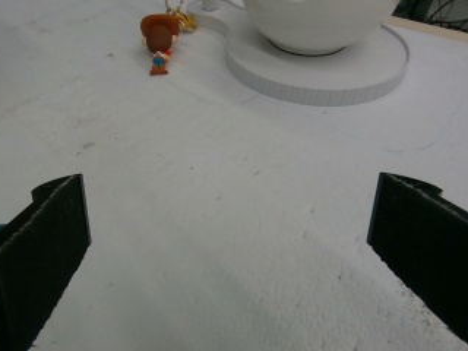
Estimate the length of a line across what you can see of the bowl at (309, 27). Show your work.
Real size ~ 9.9 cm
Edges: (256, 27), (379, 27)
Size in the image = 379 - 256 = 123 px
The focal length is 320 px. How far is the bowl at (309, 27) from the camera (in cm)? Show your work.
Depth = focal length * real size / size in the image = 320 * 9.9 / 123 = 25.8 cm
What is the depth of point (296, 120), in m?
0.244
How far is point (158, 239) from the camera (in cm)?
17.9
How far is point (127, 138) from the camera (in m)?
0.242
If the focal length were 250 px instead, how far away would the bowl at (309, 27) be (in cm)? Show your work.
Depth = focal length * real size / size in the image = 250 * 9.9 / 123 = 20.1 cm
